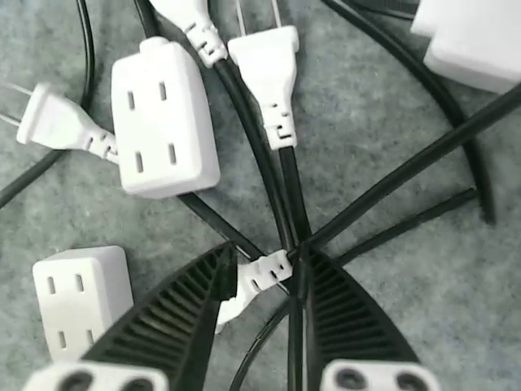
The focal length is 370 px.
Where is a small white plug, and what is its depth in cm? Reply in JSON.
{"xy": [53, 122], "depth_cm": 14.7}
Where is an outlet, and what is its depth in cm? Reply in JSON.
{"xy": [84, 293], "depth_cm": 15.2}
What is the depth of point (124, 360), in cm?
8.1
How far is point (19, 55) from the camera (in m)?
0.160
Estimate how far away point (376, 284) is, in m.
0.145
